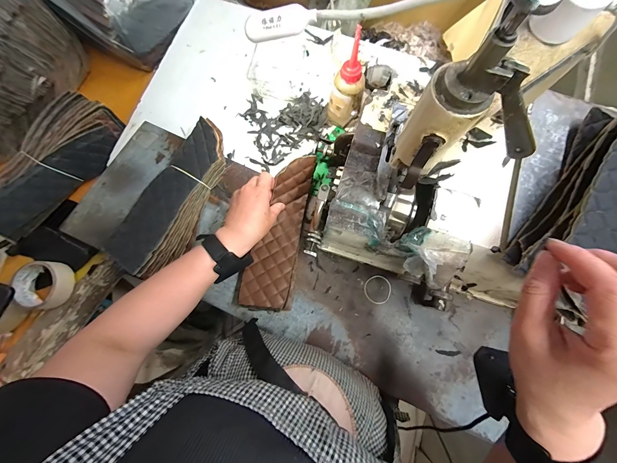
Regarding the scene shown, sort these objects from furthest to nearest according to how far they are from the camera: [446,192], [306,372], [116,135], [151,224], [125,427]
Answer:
[116,135]
[151,224]
[446,192]
[306,372]
[125,427]

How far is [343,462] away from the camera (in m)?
0.193

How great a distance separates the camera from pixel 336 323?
45.5 centimetres

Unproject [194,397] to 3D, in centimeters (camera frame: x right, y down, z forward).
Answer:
(-8.9, 13.0, 20.8)

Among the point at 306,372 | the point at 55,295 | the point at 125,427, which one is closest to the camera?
the point at 125,427

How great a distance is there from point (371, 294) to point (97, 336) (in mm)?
380

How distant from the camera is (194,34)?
0.579m

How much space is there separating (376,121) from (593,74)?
93.7 centimetres

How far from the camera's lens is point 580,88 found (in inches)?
32.70

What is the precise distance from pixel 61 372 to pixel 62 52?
617 millimetres

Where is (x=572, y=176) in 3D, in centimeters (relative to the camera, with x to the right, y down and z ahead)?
(32.9, -6.8, 33.2)

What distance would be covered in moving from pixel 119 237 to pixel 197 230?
4.54 inches

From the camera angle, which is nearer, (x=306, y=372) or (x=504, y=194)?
(x=306, y=372)

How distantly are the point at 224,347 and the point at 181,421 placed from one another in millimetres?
160

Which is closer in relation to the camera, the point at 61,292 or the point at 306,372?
the point at 306,372

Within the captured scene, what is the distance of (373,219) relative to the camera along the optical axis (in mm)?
355

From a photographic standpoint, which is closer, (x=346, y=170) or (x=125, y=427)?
(x=125, y=427)

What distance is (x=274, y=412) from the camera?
210mm

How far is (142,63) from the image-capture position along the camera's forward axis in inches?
21.98

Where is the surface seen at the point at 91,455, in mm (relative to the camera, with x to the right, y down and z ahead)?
(-138, 142, 169)

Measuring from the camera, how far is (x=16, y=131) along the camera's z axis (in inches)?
21.36

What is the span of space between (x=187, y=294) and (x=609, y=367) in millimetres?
383

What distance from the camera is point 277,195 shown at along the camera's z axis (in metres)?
0.462
